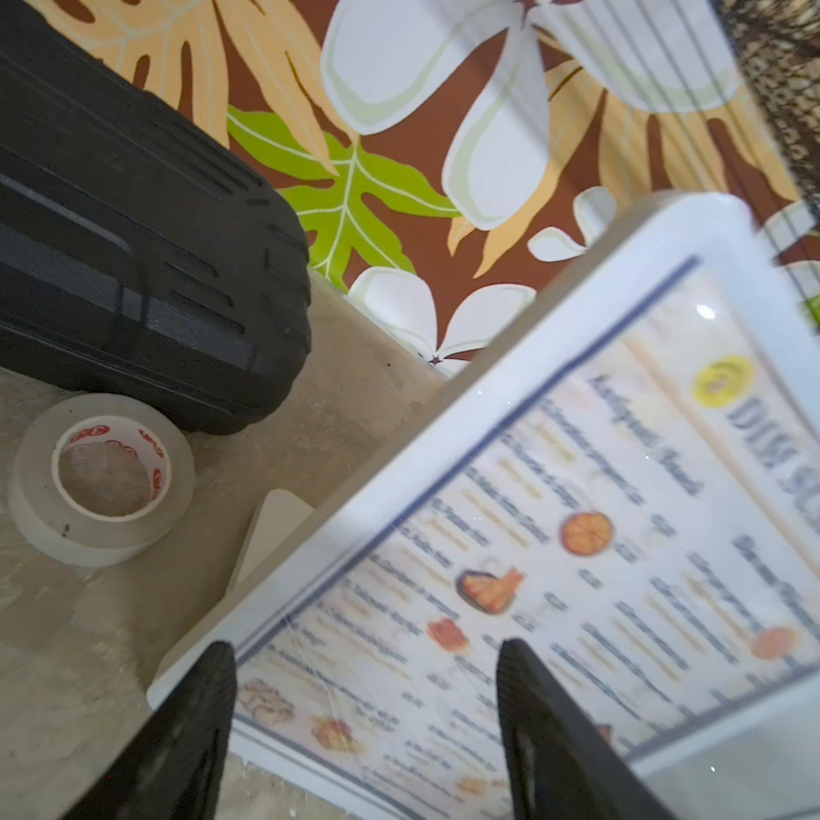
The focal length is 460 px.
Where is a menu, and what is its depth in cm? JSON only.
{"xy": [652, 531], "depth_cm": 12.7}
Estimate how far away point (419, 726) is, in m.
0.167
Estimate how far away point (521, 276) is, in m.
0.412
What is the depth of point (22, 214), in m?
0.151
